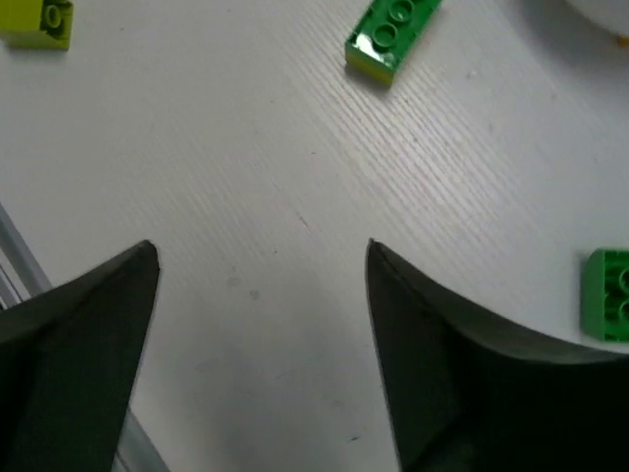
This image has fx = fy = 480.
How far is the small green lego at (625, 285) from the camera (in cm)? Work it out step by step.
Real size ≈ 4.7 cm
Endpoints: (625, 250), (625, 343)
Apparent size = 343 - 250 = 93 px
Distance = focal length * real size / apparent size = 480 * 4.7 / 93 = 24.3 cm
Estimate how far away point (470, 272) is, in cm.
26.8
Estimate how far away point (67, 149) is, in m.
0.309
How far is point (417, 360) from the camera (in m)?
0.094
